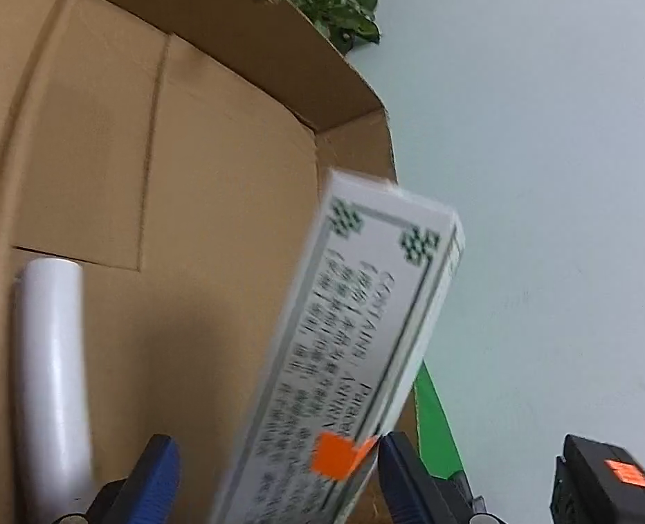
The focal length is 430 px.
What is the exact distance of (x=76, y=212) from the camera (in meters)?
0.170

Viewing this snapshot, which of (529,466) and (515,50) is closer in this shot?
(529,466)

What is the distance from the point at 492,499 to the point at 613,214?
1.785ft

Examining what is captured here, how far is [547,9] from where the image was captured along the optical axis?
2.503ft

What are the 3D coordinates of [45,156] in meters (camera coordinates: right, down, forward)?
(-0.122, -0.053, 0.160)

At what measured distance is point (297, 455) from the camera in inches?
4.64

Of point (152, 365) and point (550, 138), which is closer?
point (152, 365)

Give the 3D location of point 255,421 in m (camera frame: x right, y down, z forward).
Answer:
(-0.020, 0.049, 0.124)

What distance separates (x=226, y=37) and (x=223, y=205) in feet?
0.422

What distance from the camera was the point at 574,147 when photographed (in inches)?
27.19

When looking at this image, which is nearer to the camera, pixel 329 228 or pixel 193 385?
pixel 329 228

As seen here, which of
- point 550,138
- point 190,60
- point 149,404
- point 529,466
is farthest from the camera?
point 550,138

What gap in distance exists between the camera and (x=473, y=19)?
856mm

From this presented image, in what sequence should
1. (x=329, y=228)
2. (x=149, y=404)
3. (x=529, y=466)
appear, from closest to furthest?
(x=329, y=228) → (x=149, y=404) → (x=529, y=466)

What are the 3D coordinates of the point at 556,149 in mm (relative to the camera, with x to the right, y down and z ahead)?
(447, -226, 710)

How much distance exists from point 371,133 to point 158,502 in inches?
13.61

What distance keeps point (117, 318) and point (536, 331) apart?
678mm

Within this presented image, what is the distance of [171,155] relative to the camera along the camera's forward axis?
0.230m

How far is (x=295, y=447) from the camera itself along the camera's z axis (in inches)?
4.66

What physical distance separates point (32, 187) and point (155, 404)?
0.115 metres

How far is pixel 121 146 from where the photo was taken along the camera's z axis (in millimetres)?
200

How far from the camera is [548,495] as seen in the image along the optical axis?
574 mm

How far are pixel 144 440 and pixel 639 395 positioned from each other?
0.731 m
